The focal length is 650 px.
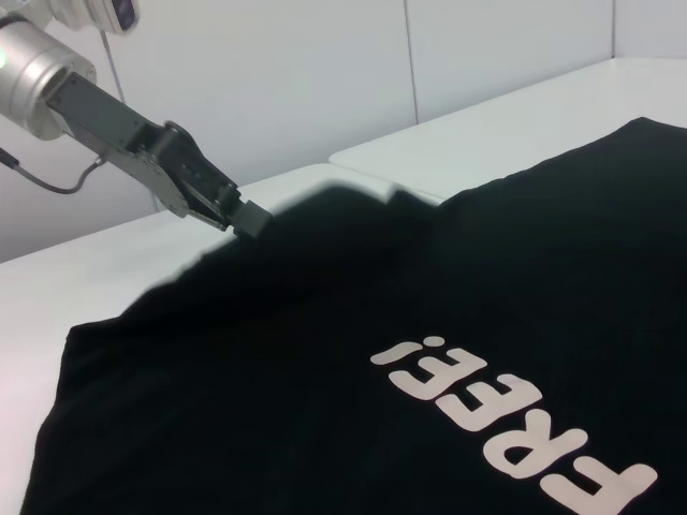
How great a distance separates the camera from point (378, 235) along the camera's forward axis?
0.57 metres

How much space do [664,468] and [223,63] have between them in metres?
0.68

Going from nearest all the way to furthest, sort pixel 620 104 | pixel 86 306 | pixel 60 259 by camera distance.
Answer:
pixel 86 306 < pixel 60 259 < pixel 620 104

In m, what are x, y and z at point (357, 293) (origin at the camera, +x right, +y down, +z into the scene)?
(0.006, 0.026, 0.494)

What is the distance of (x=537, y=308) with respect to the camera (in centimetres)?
43.7

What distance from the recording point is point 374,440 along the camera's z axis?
0.34m

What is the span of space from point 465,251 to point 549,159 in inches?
9.47

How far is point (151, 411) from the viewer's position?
393 millimetres

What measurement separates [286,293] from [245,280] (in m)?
0.04

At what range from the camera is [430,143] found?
851mm

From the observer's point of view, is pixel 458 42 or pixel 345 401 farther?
pixel 458 42

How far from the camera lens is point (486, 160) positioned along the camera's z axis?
74.8cm

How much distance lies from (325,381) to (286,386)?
0.02m

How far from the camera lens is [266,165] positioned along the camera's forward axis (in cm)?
87.3

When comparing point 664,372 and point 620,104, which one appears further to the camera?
point 620,104

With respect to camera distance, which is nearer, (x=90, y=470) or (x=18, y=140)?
(x=90, y=470)

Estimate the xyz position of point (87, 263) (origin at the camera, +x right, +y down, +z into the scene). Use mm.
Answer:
(-263, 4, 656)

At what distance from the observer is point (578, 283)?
459 mm

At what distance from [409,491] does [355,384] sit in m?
0.10

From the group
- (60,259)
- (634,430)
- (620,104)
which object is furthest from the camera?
(620,104)

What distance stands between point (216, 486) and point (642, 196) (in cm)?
44.3

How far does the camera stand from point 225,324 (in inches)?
18.82

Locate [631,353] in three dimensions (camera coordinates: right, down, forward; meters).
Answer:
(0.161, 0.054, 0.376)
